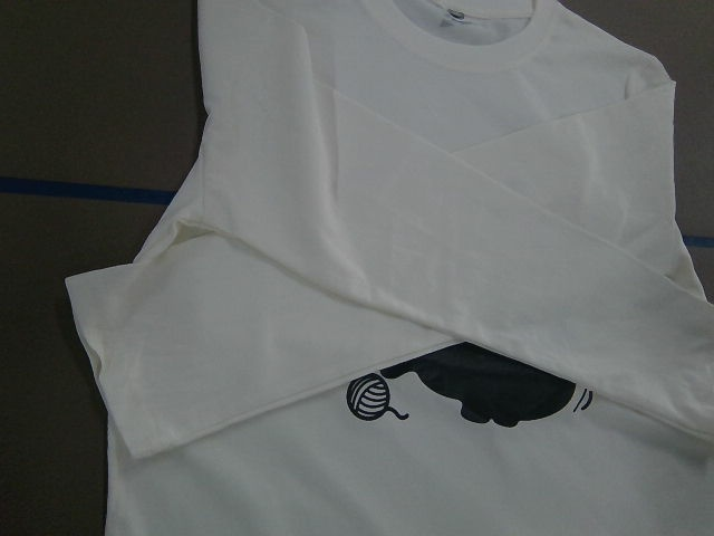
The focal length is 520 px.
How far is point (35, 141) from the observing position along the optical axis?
1.081 ft

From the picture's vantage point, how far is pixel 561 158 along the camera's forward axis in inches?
17.64

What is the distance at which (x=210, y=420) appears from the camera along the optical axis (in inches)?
12.61

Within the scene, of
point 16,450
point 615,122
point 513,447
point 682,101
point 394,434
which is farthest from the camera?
point 682,101

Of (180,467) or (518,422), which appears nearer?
(180,467)

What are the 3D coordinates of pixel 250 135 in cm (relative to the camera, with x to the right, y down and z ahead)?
(-7.7, -9.7, 37.2)

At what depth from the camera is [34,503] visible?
0.931ft

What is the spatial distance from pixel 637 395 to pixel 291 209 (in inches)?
12.04

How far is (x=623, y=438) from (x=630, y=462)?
0.02 meters

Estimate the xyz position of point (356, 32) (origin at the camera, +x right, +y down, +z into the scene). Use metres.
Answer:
(-0.001, -0.193, 0.422)

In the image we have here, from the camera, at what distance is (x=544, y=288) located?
40.7cm

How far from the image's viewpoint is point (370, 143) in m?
0.40

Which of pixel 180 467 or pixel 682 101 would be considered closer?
pixel 180 467

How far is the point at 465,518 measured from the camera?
1.148 feet

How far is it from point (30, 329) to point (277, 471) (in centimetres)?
17.0

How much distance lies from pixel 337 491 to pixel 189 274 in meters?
0.17

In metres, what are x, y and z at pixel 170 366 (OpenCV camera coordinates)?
(-0.116, 0.059, 0.320)

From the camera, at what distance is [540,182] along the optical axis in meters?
0.43

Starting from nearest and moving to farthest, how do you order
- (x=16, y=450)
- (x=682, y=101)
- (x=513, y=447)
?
(x=16, y=450), (x=513, y=447), (x=682, y=101)

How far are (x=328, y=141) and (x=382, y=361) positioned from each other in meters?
0.17

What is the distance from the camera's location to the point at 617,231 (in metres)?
0.44

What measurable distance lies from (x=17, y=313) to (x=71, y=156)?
104 mm

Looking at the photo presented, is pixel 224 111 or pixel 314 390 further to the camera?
pixel 224 111
